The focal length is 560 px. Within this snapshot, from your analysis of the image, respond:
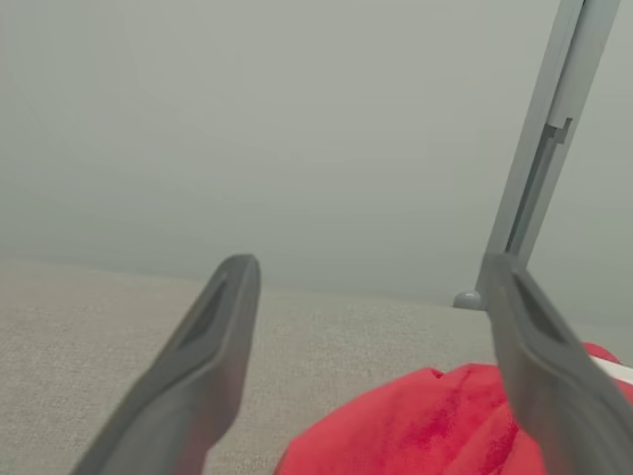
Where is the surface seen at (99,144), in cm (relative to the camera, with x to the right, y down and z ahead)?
(-24.7, -10.7, 66.9)

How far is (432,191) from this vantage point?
2.336ft

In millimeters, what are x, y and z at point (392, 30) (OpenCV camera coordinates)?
(86, -237, 630)

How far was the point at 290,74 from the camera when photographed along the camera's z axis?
2.121 ft

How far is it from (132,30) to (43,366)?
1.370 feet

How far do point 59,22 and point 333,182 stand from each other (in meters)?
0.34

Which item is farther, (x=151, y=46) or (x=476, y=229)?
(x=476, y=229)

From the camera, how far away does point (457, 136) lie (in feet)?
2.24

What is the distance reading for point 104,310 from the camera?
393mm

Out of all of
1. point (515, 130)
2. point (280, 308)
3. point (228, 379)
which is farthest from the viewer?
point (515, 130)

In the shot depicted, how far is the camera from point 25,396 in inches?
11.94

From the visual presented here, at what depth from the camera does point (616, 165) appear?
0.71 metres

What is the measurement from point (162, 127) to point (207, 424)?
626 mm

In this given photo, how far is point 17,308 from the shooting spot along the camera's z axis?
0.38m

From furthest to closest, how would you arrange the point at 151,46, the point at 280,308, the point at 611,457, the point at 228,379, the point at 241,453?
the point at 151,46, the point at 280,308, the point at 241,453, the point at 228,379, the point at 611,457

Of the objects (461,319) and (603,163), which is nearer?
(461,319)

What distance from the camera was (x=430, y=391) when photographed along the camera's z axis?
0.29m

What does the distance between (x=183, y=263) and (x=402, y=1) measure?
413 millimetres

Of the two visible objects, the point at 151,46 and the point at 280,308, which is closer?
the point at 280,308

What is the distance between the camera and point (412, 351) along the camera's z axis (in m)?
0.39

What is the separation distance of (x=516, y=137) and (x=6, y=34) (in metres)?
0.59

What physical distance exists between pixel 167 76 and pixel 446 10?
1.059ft

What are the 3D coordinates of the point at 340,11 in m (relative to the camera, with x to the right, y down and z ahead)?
(0.027, -0.251, 0.620)
